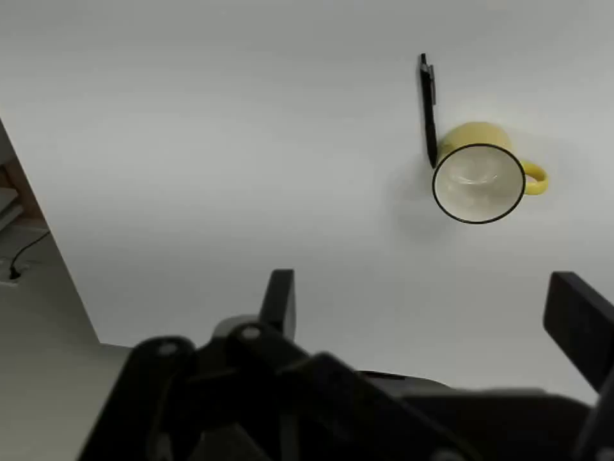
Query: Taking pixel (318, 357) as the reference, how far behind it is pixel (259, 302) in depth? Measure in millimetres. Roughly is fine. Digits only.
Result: 707
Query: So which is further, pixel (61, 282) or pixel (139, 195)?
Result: pixel (61, 282)
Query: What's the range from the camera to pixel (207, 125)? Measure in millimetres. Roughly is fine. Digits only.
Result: 644
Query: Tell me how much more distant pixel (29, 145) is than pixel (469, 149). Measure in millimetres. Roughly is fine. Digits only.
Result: 181
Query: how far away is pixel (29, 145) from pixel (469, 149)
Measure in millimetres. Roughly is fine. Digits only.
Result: 640
